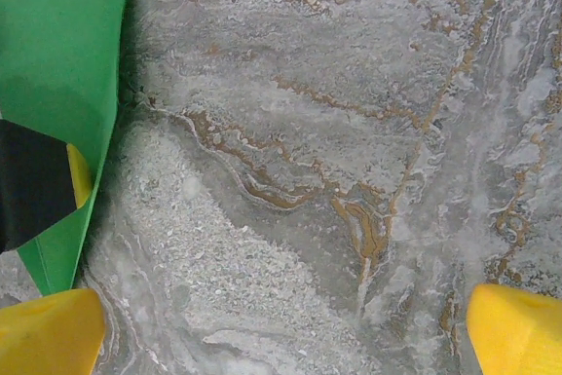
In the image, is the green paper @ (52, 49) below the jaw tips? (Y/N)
N.
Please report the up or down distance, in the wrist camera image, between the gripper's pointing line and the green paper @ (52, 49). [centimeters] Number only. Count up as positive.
+3.7
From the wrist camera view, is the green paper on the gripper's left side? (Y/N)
Y.
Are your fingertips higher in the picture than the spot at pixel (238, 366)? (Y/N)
Y.
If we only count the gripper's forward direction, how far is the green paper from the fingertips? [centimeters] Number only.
16.1
